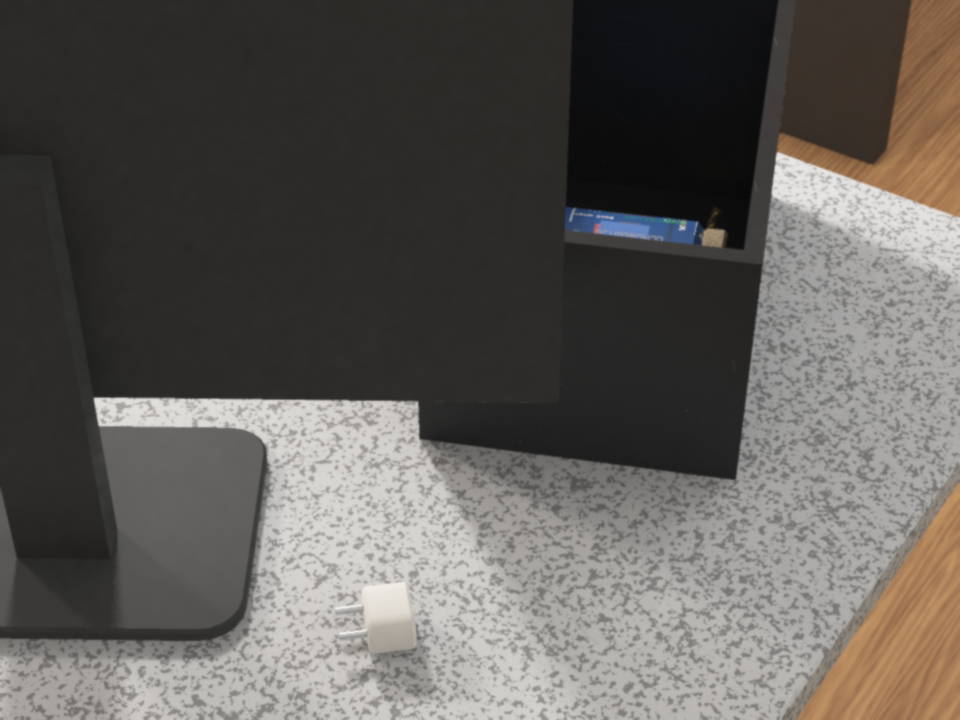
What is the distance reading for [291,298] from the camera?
1032 millimetres

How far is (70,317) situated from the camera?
102.0 cm

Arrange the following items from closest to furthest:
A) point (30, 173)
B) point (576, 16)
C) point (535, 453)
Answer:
1. point (30, 173)
2. point (535, 453)
3. point (576, 16)

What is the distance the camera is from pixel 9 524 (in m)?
1.113

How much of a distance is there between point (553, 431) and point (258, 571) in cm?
20.2

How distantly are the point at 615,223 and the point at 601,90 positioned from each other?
0.163 m

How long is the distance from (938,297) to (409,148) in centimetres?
50.7

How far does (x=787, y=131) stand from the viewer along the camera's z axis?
2.813 meters

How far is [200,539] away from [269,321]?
0.556ft

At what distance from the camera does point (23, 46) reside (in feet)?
3.055

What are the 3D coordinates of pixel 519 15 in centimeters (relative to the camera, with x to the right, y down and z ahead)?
(1.9, -16.3, 91.5)

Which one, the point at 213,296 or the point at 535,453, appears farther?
the point at 535,453

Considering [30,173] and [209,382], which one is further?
[209,382]

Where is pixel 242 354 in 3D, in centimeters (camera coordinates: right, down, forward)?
(-13.0, -0.3, 105.9)

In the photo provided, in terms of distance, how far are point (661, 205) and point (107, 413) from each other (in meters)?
0.430

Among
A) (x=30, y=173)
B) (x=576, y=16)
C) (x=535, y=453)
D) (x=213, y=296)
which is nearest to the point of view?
(x=30, y=173)

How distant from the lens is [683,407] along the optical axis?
1.162 meters

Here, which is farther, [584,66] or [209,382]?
[584,66]

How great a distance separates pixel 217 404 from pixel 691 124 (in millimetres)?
396

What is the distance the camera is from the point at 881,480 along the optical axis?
1.194 m

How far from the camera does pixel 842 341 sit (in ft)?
4.240

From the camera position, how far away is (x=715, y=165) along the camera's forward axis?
1393 millimetres

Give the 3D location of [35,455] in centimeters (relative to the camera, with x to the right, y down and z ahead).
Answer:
(-24.7, 5.3, 107.6)
